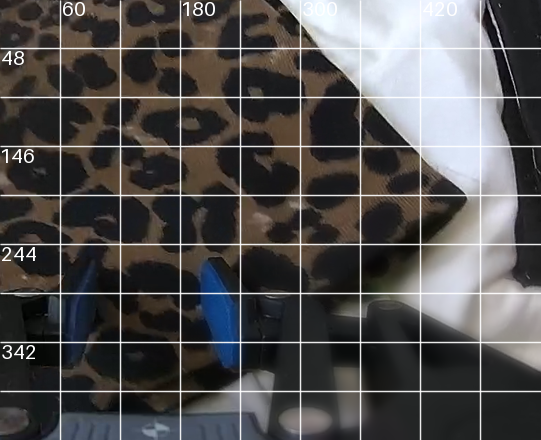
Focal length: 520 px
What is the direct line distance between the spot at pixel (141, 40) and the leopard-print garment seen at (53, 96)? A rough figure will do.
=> Around 5 centimeters.
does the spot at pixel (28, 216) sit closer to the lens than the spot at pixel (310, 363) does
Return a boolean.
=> False
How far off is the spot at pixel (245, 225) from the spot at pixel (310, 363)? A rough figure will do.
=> Around 10 centimeters.
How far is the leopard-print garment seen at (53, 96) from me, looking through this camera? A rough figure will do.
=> Around 19 centimeters.
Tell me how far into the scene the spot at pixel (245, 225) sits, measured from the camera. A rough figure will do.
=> Around 18 centimeters.
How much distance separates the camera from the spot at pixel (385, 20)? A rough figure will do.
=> Around 22 centimeters.
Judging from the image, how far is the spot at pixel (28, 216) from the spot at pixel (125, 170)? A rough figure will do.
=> Around 4 centimeters.
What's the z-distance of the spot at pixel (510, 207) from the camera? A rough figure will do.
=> Around 18 centimeters.
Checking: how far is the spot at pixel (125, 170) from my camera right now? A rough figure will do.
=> Around 18 centimeters.
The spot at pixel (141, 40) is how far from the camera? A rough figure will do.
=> Around 20 centimeters.
